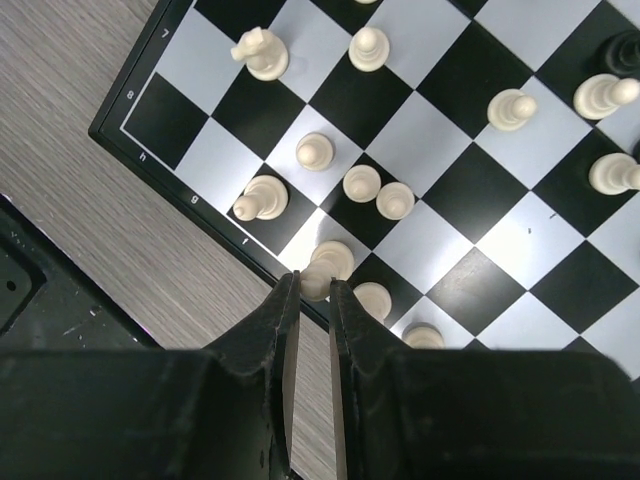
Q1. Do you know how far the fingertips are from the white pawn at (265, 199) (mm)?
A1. About 42 mm straight-line.

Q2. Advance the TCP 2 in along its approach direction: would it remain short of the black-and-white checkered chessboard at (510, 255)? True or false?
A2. false

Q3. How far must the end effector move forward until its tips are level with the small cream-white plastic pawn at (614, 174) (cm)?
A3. 3.0 cm or so.

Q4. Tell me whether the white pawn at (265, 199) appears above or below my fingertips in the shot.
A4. In the shot, the white pawn at (265, 199) is above the fingertips.

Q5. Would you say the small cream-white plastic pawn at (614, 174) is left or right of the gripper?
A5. right

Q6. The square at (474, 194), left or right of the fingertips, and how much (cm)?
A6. About 6.6 cm to the right.

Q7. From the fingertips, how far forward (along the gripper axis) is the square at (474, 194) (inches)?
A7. 1.5 in forward.

